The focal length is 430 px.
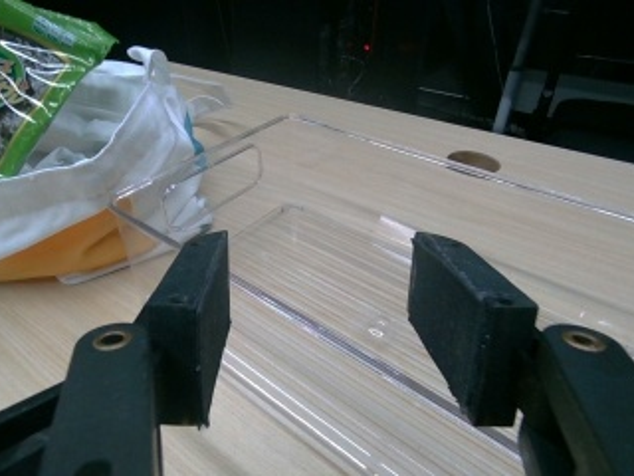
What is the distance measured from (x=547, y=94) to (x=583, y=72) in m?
0.43

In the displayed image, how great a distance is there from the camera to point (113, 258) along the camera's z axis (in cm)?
27.7

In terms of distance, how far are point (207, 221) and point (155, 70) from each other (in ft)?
0.38

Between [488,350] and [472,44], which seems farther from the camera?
[472,44]

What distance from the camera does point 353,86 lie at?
6.436 ft

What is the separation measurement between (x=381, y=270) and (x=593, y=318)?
0.13 m

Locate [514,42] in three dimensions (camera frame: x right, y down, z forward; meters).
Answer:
(0.787, -0.785, 1.782)

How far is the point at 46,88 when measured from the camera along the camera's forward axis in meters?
0.29

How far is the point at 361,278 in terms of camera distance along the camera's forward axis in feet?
0.95

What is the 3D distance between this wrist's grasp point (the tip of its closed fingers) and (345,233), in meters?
0.22

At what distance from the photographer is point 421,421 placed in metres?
0.21

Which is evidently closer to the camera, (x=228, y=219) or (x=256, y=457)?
(x=256, y=457)

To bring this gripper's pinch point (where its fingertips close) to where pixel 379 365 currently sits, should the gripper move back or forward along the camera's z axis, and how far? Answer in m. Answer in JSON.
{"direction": "forward", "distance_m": 0.031}

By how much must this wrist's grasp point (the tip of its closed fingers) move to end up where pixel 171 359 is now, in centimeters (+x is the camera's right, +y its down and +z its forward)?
(-2.5, 1.4, -4.2)

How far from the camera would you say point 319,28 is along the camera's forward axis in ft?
6.15

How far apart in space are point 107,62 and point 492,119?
1.93 m

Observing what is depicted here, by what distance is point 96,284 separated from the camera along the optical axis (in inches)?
10.85

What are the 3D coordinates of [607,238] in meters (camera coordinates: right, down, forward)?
(0.217, 0.001, 0.339)

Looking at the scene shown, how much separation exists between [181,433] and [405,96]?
1.78 meters

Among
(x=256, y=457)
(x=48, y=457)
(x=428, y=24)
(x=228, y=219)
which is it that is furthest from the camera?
(x=428, y=24)

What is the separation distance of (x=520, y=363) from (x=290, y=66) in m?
2.03

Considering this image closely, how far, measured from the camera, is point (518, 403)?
0.246ft

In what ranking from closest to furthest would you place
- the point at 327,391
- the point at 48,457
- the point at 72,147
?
the point at 48,457, the point at 327,391, the point at 72,147

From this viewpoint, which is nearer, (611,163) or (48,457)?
(48,457)

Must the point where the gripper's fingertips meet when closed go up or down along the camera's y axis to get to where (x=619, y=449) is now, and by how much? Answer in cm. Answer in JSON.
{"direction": "down", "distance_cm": 1.7}

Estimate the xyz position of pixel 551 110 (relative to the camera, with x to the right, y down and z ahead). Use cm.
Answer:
(65.4, -35.9, 125.3)

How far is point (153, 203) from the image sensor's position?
0.25 meters
